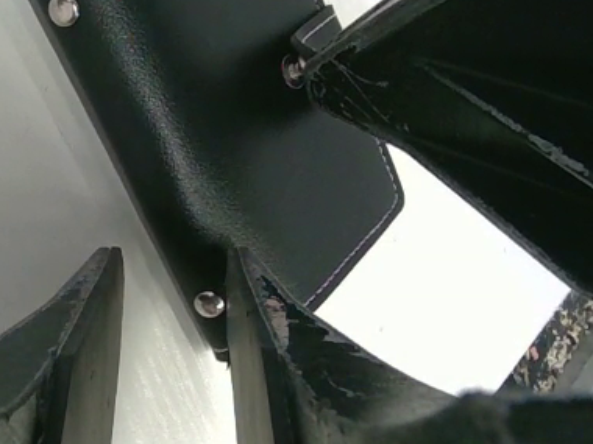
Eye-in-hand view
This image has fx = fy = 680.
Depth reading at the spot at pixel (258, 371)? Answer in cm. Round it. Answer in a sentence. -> The distance between the camera and the spot at pixel (258, 371) comes out to 9 centimeters.
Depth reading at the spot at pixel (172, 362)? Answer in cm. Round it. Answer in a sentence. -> The distance between the camera and the spot at pixel (172, 362) comes out to 16 centimeters.
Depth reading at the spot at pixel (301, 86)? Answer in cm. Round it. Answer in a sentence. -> The distance between the camera and the spot at pixel (301, 86) comes out to 17 centimeters.
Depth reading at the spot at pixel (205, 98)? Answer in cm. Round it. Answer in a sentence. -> The distance between the camera and the spot at pixel (205, 98) comes out to 15 centimeters.
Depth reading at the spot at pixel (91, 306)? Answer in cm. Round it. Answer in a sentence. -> The distance between the camera and the spot at pixel (91, 306) comes out to 10 centimeters.
